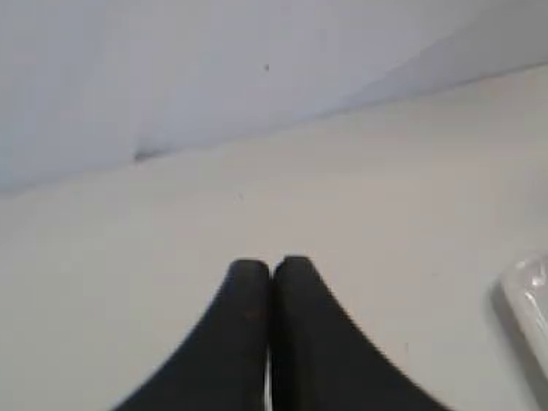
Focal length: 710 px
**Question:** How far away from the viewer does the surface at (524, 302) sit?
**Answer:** 40.1 centimetres

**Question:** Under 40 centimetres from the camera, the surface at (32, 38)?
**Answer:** no

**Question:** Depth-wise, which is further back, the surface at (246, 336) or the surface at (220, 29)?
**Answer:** the surface at (220, 29)

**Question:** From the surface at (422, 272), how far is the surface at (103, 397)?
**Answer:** 20.5 centimetres

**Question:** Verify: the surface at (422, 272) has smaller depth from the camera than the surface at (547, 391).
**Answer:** no

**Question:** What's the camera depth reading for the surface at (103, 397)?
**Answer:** 43.0 centimetres

